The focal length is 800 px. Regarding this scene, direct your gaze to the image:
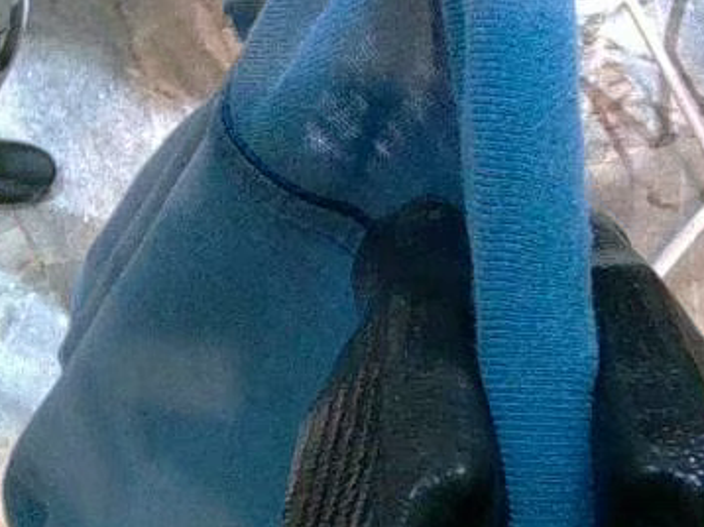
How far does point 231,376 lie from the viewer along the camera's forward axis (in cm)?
12.4

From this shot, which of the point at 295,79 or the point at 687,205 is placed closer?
the point at 295,79

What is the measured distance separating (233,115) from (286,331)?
1.23 inches

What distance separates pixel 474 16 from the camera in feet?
0.225

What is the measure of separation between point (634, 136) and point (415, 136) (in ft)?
3.837

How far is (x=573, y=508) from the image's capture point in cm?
6.0

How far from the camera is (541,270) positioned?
62 millimetres

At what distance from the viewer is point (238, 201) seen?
0.114m

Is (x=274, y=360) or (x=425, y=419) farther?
(x=274, y=360)

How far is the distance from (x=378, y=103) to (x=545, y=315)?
46 millimetres

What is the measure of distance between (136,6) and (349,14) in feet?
3.144

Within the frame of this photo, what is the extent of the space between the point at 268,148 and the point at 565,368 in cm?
5.9

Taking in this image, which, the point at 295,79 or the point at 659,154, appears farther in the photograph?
the point at 659,154

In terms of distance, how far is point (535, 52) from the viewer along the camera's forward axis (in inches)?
2.61

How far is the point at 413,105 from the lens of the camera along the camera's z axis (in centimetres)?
9.7

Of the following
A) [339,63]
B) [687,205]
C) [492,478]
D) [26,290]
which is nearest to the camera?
[492,478]

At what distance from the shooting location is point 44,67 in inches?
36.29

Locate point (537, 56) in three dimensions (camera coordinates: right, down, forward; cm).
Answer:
(1.6, -1.8, 6.6)

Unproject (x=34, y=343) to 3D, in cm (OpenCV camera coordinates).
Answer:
(-30.8, 7.6, 82.8)

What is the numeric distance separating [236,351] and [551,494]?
0.230ft

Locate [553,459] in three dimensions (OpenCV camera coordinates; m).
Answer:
(0.015, 0.015, 0.061)

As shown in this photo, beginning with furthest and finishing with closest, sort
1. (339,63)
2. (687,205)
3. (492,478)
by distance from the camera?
(687,205)
(339,63)
(492,478)

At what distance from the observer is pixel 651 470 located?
0.174 feet
